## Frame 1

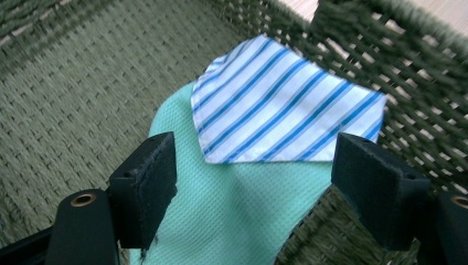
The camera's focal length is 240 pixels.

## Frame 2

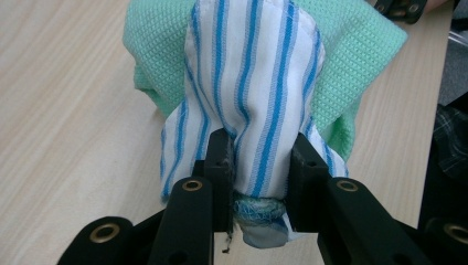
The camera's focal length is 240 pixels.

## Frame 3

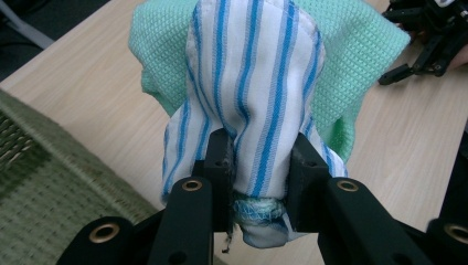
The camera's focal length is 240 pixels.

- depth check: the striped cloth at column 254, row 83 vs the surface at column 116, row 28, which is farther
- That's the surface at column 116, row 28.
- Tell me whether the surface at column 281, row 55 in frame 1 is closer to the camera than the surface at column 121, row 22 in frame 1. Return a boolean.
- true
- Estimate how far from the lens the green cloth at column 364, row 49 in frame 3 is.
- About 4.1 inches.
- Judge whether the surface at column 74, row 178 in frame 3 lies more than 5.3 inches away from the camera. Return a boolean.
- true
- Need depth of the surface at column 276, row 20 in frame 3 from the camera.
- The camera is 3.2 inches from the surface at column 276, row 20 in frame 3.
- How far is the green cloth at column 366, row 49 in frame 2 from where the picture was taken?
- Close to 4.0 inches.
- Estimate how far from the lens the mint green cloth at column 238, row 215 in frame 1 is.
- That's 5.9 inches.
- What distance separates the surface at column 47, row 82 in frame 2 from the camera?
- Roughly 7.5 inches from the viewpoint.
